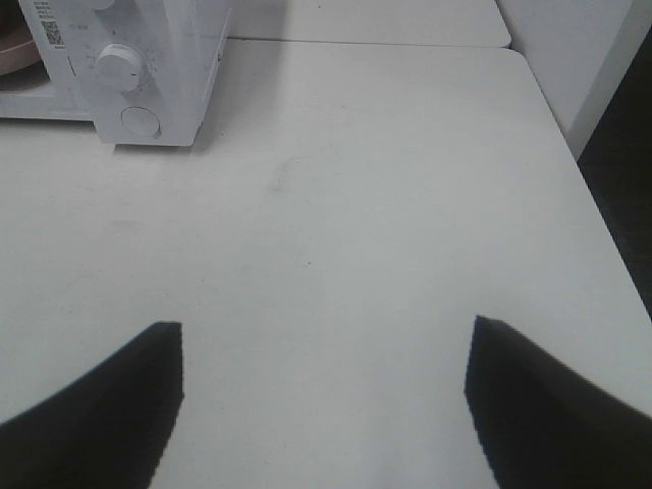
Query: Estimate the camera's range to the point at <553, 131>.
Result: 59.1cm
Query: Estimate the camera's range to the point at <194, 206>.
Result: 49.0cm
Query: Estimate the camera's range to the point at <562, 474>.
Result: 8.0cm
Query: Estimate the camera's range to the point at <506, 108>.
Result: 62.0cm
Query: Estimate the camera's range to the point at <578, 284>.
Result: 44.6cm
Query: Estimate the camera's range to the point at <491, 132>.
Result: 58.6cm
